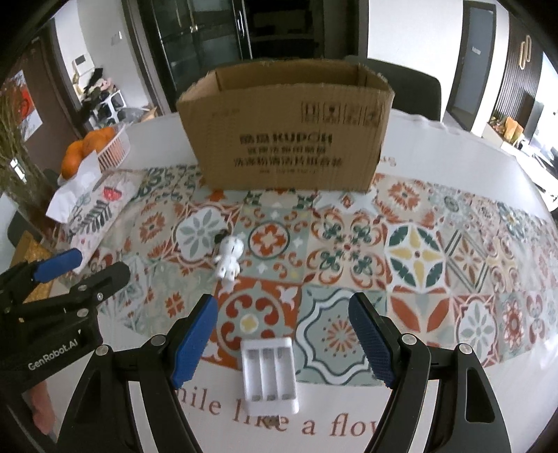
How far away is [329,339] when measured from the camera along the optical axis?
0.186m

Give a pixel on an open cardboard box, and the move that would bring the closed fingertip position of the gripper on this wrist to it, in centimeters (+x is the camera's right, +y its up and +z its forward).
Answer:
[289,129], offset (0.7, 15.3, 7.6)

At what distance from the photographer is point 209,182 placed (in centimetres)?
28.8

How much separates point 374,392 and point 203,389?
0.544ft

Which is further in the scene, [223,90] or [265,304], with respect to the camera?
[223,90]

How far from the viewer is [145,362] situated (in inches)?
2.31

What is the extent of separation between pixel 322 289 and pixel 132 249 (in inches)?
10.65

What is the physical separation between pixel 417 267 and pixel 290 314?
15.6 cm

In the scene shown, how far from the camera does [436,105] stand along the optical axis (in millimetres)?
473

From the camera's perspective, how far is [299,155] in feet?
0.777

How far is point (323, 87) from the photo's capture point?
15.9cm

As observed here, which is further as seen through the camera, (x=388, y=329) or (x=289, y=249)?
(x=289, y=249)

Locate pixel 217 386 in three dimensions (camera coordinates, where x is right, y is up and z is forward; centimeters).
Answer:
(-6.3, -14.3, 16.7)

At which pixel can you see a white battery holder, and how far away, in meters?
(269, 373), 0.168 meters

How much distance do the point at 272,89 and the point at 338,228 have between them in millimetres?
173

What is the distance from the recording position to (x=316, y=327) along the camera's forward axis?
0.195 m

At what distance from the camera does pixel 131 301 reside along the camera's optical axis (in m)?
0.220

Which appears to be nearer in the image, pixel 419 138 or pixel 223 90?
pixel 223 90

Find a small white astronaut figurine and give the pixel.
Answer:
[230, 257]

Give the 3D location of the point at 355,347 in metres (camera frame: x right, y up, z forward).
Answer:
(0.071, -0.103, 0.179)
